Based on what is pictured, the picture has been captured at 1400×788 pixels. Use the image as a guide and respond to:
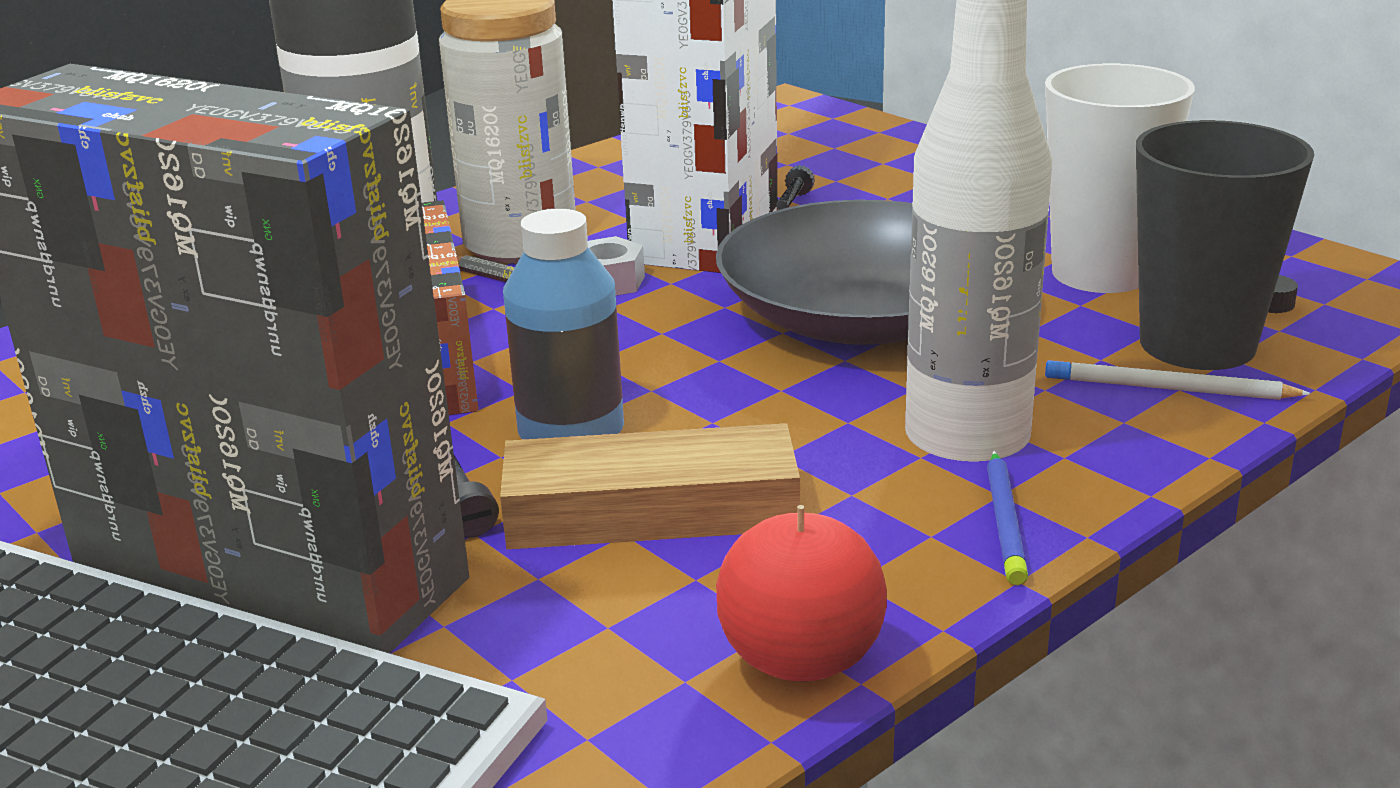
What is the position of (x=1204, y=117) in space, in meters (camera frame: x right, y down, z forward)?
(0.365, -0.200, 1.116)

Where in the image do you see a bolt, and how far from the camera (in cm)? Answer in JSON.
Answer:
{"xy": [796, 185], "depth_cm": 100.7}

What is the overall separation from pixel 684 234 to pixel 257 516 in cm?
38.2

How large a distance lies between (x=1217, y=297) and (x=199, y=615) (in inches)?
19.64

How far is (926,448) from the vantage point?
2.389ft

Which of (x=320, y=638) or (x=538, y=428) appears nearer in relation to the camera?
(x=320, y=638)

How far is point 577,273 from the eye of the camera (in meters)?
0.71

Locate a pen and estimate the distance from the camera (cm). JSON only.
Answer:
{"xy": [1171, 380], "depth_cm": 76.9}

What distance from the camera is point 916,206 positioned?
2.247 ft

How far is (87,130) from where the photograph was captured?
54.5 centimetres

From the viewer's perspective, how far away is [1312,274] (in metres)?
0.89

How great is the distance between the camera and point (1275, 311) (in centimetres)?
84.6

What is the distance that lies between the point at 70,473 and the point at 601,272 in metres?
0.25

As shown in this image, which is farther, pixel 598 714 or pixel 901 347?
pixel 901 347

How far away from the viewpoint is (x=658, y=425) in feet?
2.49

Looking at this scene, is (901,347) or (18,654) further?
(901,347)

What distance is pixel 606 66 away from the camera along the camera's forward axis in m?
2.02

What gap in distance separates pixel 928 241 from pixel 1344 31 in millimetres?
496

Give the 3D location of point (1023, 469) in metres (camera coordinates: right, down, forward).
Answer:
(0.149, 0.035, 0.712)
